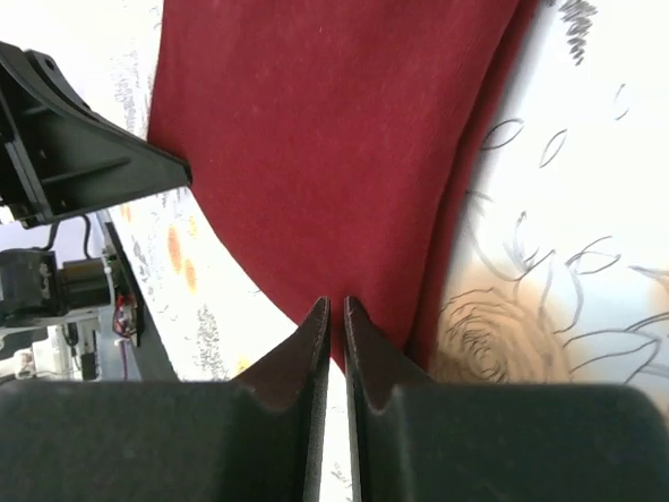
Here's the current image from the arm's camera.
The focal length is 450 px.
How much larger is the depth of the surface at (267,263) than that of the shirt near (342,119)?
60 mm.
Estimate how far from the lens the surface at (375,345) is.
103 mm.
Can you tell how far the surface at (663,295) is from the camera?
79 mm.
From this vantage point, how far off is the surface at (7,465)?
31 mm.
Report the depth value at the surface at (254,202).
214 mm.
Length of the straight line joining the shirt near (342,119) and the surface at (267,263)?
85 mm.
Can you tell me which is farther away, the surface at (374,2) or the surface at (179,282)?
The surface at (179,282).
